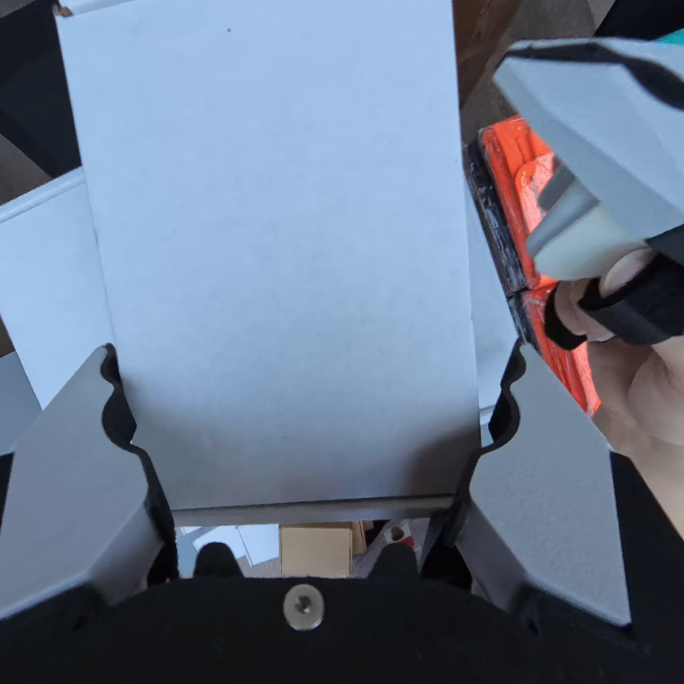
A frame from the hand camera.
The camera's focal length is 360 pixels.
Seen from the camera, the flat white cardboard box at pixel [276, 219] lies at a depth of 10.2 cm.
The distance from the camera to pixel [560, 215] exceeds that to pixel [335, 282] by 2.8 cm.
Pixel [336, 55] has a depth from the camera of 9.9 cm.
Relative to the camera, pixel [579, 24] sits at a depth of 166.4 cm.
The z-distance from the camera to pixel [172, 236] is 10.2 cm.
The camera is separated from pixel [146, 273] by 10.3 cm.
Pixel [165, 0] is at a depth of 9.8 cm.
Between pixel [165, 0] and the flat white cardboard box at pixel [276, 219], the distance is 6.5 cm.
